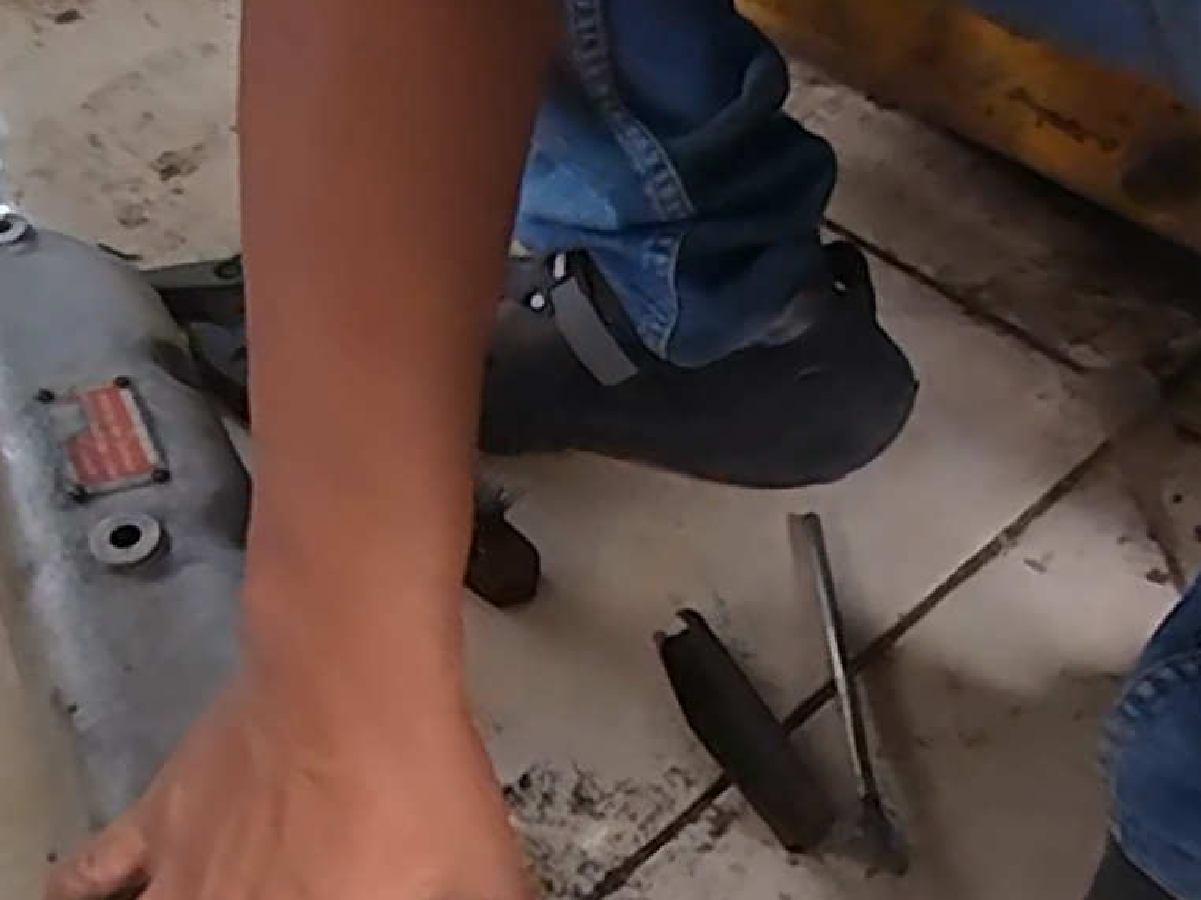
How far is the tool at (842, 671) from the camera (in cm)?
48.9
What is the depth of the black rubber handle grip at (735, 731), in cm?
47.5
